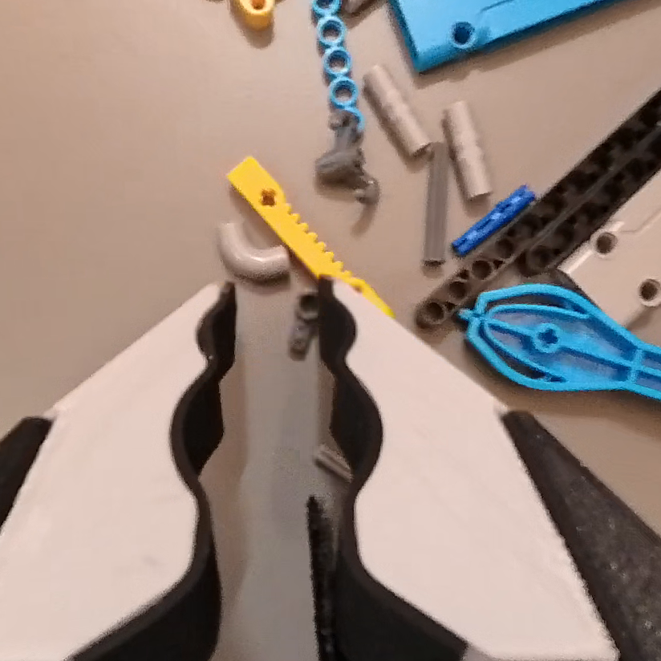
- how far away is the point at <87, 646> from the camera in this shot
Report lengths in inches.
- 2.4 inches
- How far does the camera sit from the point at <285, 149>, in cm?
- 17.2 centimetres
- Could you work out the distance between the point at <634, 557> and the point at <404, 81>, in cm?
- 13.6 centimetres
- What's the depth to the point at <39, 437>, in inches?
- 3.4 inches
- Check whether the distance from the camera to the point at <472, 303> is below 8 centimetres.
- nope
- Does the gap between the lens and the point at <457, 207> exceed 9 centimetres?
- yep
